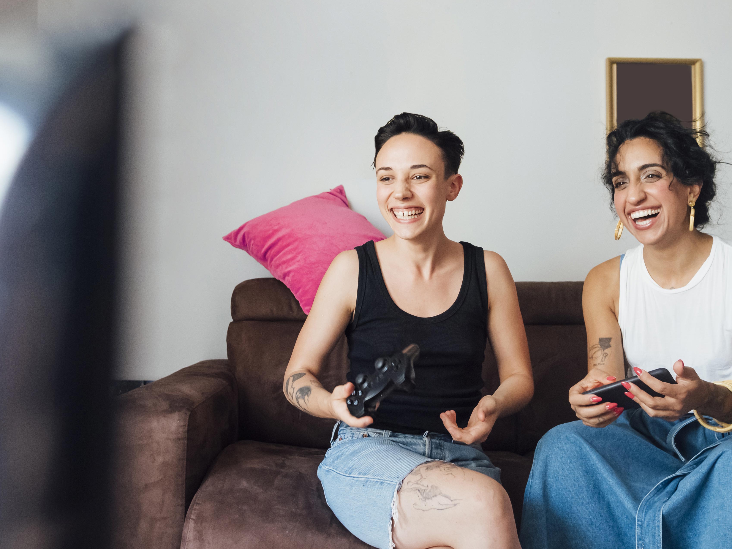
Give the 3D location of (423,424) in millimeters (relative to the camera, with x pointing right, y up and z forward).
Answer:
(118, -310, 1350)

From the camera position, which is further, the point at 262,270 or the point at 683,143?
the point at 262,270

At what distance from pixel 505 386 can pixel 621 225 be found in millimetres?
476

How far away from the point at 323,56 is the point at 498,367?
1288 millimetres

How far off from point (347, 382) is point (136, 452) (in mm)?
495

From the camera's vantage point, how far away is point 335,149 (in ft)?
7.43

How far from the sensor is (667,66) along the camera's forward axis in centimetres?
223

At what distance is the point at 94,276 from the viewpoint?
0.69ft

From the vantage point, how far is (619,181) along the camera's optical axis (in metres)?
1.48

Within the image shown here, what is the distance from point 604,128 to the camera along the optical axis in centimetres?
225

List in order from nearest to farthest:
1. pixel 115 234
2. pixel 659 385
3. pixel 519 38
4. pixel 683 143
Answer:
pixel 115 234 < pixel 659 385 < pixel 683 143 < pixel 519 38

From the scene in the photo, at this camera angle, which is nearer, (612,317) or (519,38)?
(612,317)

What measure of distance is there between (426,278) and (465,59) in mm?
1093

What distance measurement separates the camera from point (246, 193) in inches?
89.5

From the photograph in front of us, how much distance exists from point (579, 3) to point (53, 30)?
2.34m

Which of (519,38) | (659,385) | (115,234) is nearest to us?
(115,234)

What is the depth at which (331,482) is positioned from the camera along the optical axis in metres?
1.23

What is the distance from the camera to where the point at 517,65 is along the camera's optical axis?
2243 mm

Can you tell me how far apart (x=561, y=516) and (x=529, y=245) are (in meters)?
1.22

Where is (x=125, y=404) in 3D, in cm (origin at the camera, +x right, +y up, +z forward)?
(-9, -5, 23)

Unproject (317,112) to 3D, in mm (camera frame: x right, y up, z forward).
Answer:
(-168, 558, 2268)

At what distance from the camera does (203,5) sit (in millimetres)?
2275

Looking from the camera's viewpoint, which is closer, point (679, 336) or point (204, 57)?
point (679, 336)
